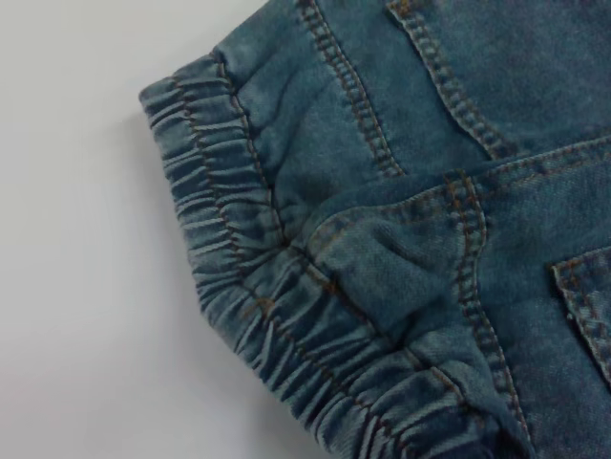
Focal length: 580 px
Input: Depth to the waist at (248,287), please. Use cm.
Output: 25.0
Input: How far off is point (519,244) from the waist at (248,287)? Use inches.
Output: 4.6
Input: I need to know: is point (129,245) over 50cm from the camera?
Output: no
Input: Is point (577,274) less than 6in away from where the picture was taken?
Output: no
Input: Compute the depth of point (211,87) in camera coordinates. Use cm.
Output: 27.5
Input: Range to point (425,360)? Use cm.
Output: 23.0
